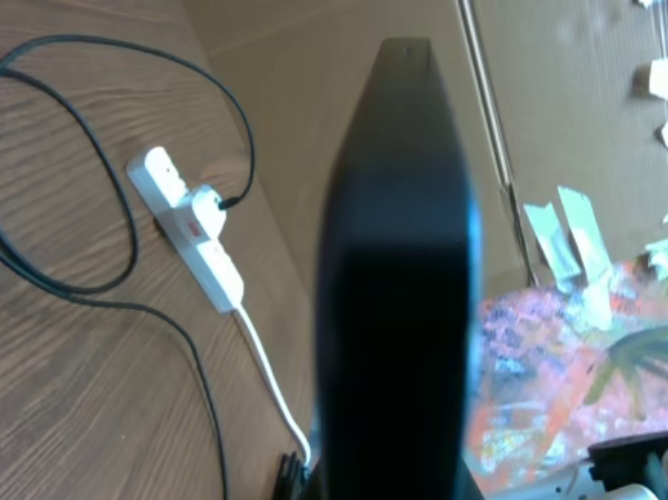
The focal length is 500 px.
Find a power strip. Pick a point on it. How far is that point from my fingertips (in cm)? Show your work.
Where the fingertips would meet: at (367, 455), depth: about 9.5 cm
Power strip: at (191, 217), depth: about 53.2 cm
Ahead = object depth - fingertip depth = 53.2 - 9.5 = 43.7 cm
Right of the fingertips: about -19.1 cm
Down from the fingertips: about -9.9 cm
Straight-line distance = sqrt(ahead^2 + right^2 + down^2) = sqrt(43.7^2 + (-19.1)^2 + (-9.9)^2) = 48.7 cm
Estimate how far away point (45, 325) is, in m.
0.35
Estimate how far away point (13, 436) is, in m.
0.30
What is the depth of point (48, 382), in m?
0.34
